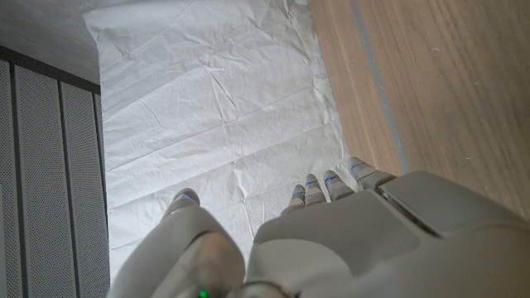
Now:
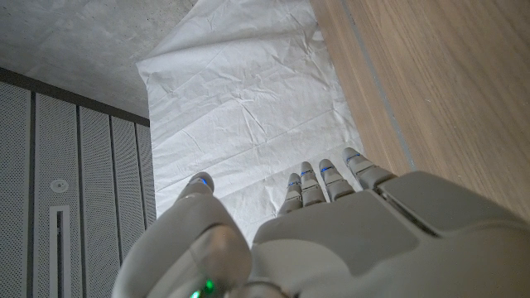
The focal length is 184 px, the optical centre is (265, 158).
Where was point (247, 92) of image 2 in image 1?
[217, 59]
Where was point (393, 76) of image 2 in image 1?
[388, 26]
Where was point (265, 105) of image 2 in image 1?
[237, 76]
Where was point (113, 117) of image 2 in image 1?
[64, 84]
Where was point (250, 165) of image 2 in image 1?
[218, 144]
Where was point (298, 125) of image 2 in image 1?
[274, 102]
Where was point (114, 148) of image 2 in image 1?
[65, 120]
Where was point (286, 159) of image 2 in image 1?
[259, 140]
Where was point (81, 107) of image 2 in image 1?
[17, 66]
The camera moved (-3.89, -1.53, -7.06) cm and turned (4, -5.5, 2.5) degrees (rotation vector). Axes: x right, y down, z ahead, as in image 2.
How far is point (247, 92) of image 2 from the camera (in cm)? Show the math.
In image 1: (217, 59)
Lens distortion: small, but non-square pixels can throw off triangulation
Depth ~ 69.3 cm
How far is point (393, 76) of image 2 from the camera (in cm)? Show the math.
In image 1: (388, 26)
Lens distortion: small, but non-square pixels can throw off triangulation
Depth ~ 26.5 cm
